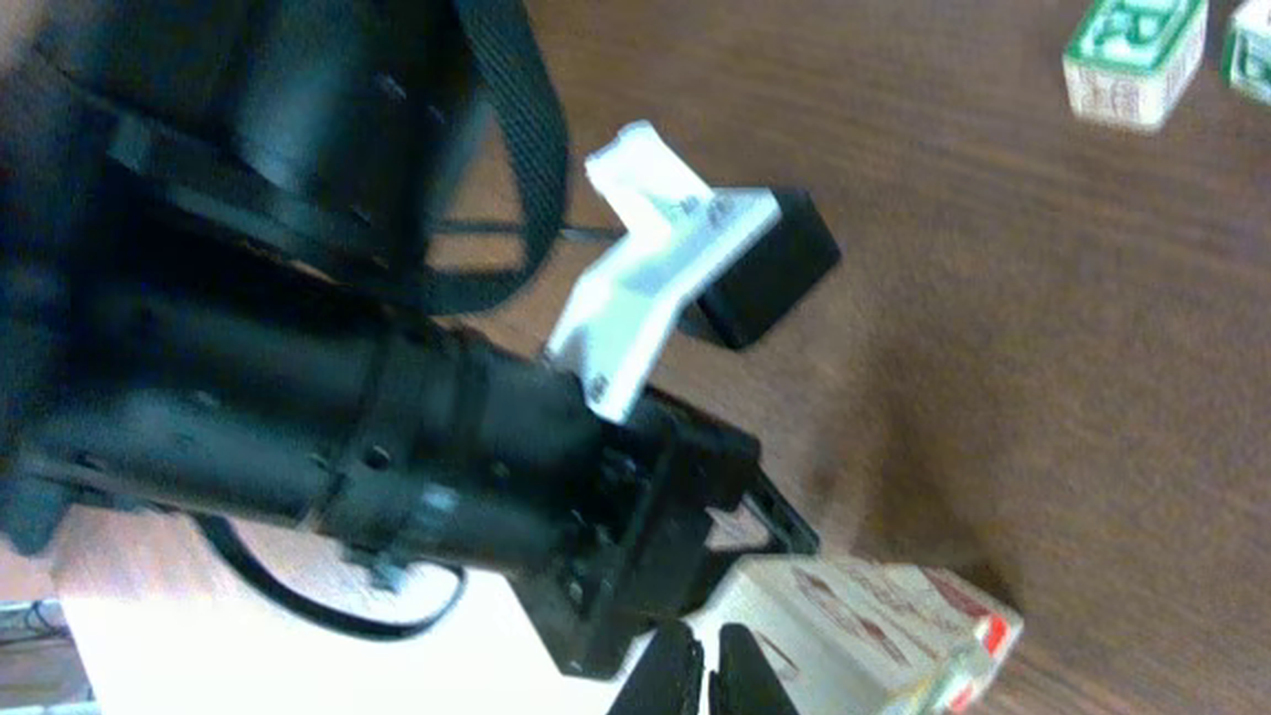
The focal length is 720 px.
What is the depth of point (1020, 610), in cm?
23.0
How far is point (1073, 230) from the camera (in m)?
0.248
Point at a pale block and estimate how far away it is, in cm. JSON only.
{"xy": [1135, 47], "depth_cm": 22.3}
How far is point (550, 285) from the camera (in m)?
0.383
